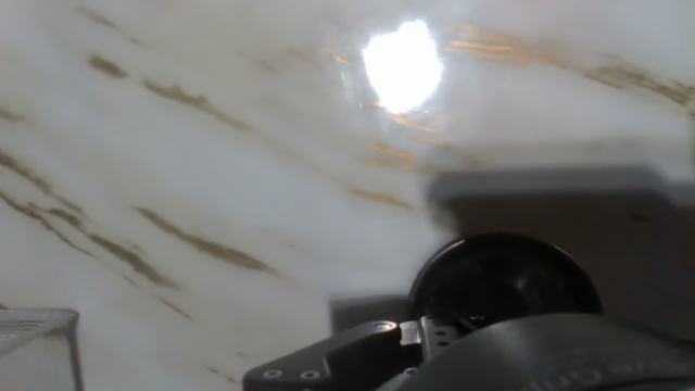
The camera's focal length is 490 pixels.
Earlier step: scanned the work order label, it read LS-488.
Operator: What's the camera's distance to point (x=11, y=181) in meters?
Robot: Around 0.242 m.
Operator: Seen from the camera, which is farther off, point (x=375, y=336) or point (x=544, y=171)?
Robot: The farther one is point (x=544, y=171).
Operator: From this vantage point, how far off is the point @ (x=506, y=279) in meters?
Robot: 0.202 m from the camera.
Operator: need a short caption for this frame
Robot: A pale marble-look surface with brown veins and a bright glare spot.
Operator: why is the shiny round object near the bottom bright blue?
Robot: It's black, not blue.
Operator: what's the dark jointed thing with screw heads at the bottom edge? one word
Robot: Gripper
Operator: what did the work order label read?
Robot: The work order label read LS-488.
